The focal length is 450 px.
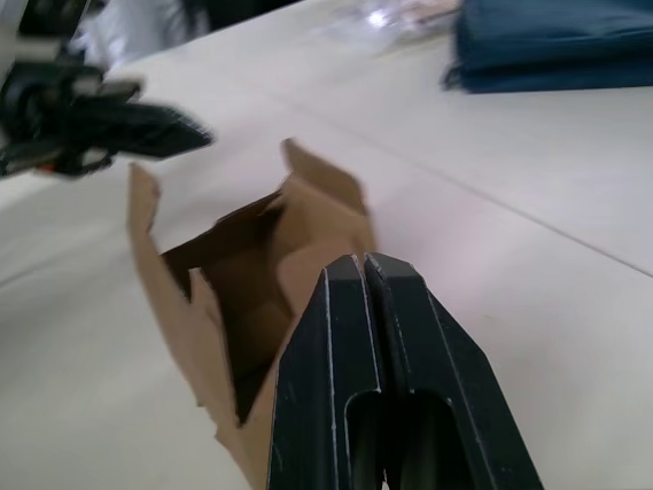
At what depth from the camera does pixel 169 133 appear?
9.38 inches

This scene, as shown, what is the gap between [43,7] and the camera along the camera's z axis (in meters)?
0.227

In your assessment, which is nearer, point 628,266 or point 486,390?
point 486,390

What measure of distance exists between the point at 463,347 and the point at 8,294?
333 mm

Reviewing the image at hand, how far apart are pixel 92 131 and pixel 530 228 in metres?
0.264

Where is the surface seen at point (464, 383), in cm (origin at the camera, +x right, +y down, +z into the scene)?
(1.9, 1.9, 6.2)

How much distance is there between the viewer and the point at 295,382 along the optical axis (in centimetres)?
6.2

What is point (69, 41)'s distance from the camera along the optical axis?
0.818 feet

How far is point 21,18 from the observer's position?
0.226 metres

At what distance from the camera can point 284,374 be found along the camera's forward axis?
64mm

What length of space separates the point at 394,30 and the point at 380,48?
0.184ft

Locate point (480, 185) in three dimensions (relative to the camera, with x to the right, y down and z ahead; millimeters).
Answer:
(111, -43, 324)

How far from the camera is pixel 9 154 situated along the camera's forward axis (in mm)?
230

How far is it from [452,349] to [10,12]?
0.268m

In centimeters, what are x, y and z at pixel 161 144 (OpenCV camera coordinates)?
(-8.9, -5.4, 24.3)

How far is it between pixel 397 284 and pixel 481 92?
0.410m

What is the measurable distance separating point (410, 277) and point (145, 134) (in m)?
0.204

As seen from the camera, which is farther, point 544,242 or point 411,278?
point 544,242

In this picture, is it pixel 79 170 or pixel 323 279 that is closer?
pixel 323 279

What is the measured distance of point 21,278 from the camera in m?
0.311

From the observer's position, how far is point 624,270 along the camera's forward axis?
251 mm
